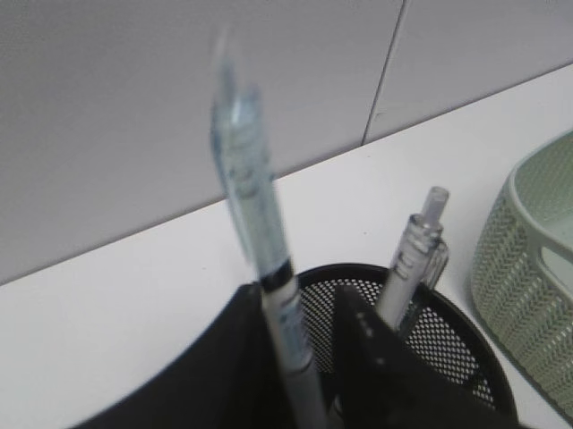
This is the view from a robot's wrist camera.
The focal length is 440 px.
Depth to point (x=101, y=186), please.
approx. 0.239 m
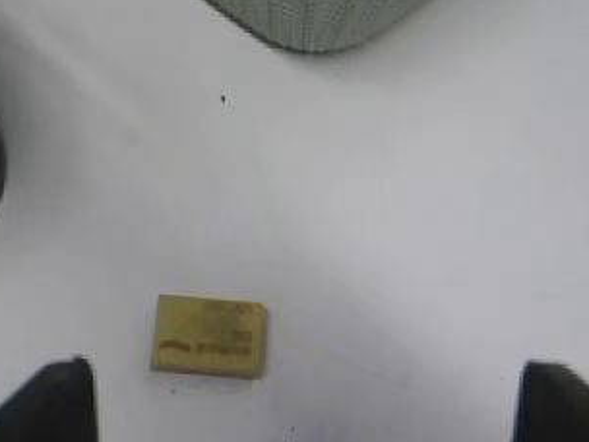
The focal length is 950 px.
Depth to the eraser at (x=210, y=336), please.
approx. 0.285 m
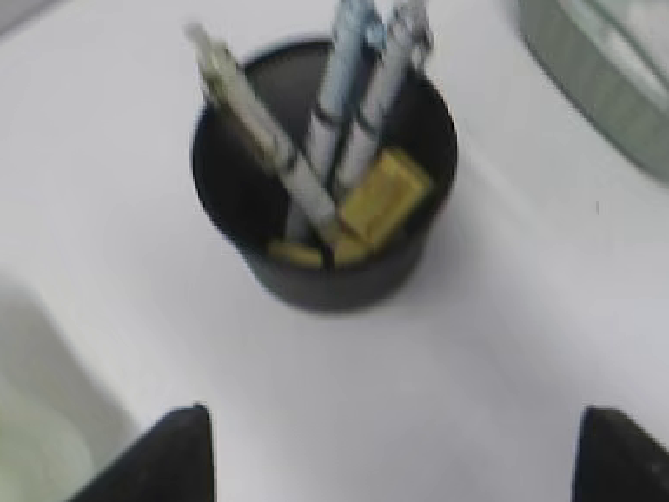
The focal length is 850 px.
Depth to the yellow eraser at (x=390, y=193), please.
approx. 0.294 m
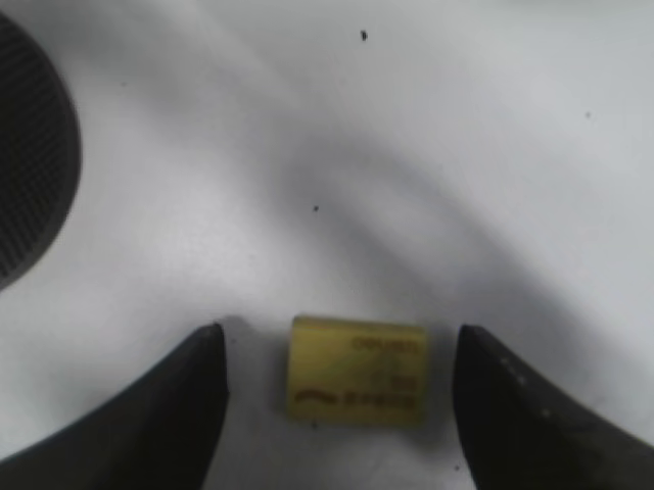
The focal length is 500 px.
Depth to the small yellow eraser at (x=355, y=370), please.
approx. 0.117 m
